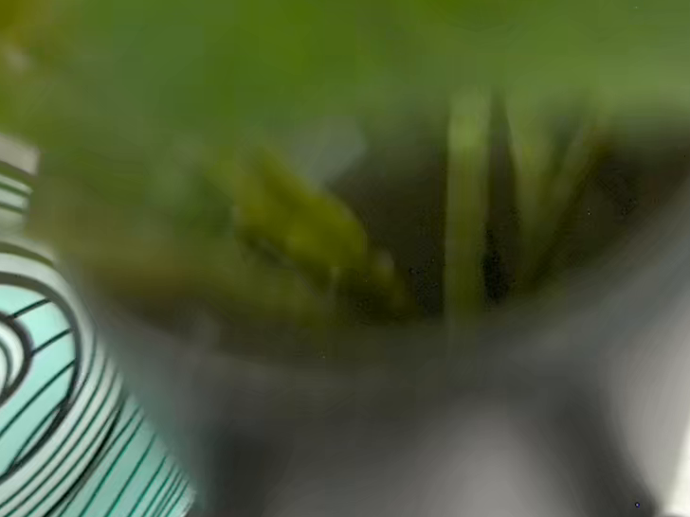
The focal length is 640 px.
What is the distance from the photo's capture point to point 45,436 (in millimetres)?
234

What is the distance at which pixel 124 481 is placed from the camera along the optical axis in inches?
10.38

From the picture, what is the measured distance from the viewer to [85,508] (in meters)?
0.255

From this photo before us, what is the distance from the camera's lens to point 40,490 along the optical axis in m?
0.239

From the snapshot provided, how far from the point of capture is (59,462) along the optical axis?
0.241 m
